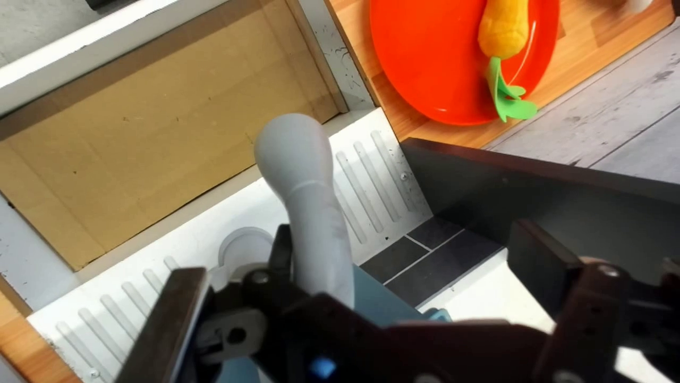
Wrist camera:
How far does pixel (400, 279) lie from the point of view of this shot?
Somewhere near 12.0in.
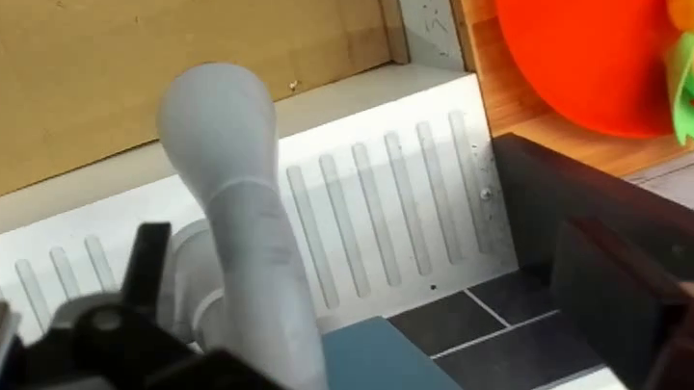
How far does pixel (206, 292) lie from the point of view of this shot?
Somewhere near 11.8in.
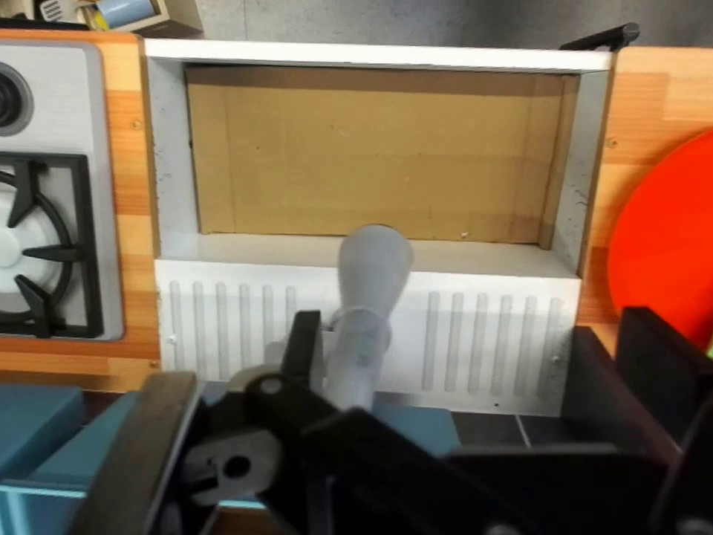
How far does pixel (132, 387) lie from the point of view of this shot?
Somewhere near 18.3in.
